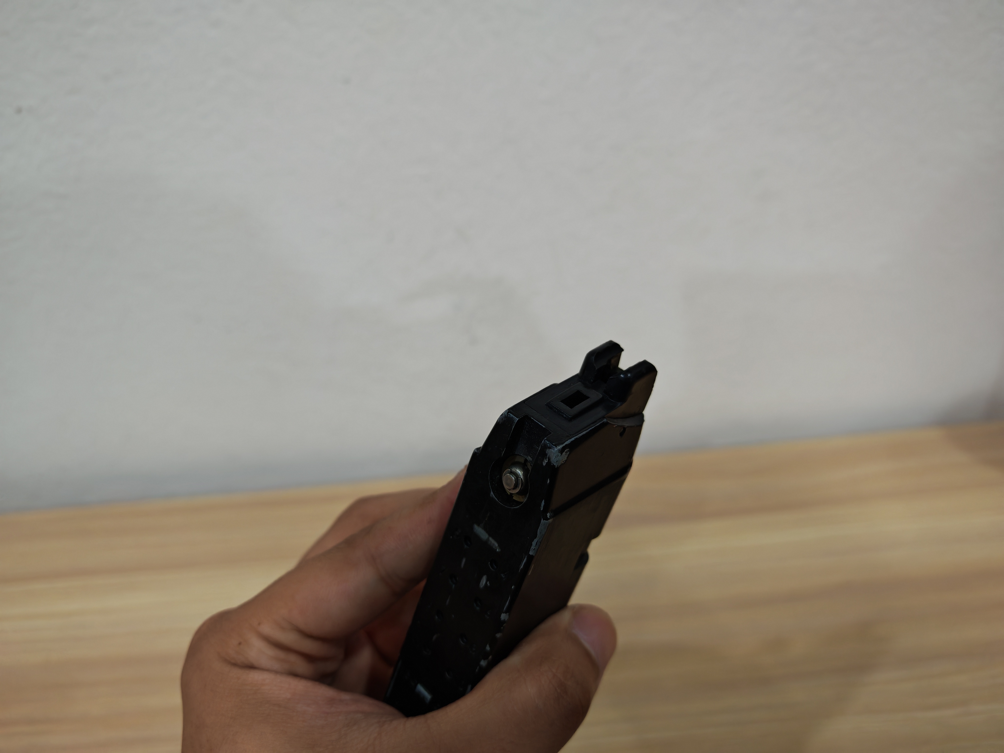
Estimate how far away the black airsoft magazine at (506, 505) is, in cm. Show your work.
Endpoints: (607, 343), (438, 708)
Actual span ≈ 10.0 cm
Apparent span = √((607 - 438)² + (708 - 343)²) = 402 px
Focal length ≈ 700 px
Distance from the camera = focal length × actual span / apparent span = 700 × 10.0 / 402 = 17.4 cm
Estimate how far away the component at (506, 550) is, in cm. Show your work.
Endpoints: (609, 340), (440, 708)
Actual span ≈ 10.1 cm
Apparent span = √((609 - 440)² + (708 - 340)²) = 405 px
Distance from the camera = focal length × actual span / apparent span = 700 × 10.1 / 405 = 17.5 cm
